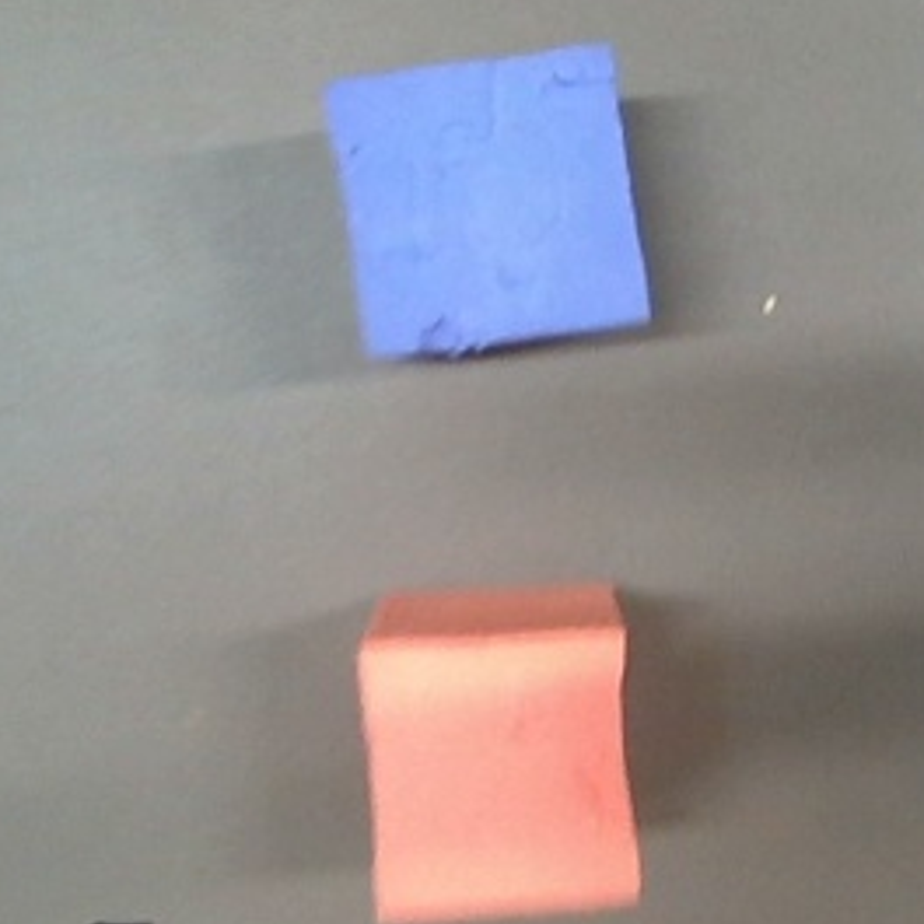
After rotating the image 180 degrees, would the purple cube located at [484, 169] be shown lower than the small matte orange foam-like cube located at [491, 687]?
yes

Which of the small matte orange foam-like cube located at [491, 687] or the purple cube located at [484, 169] survives longer if the picture is cropped downward from its top?
the small matte orange foam-like cube

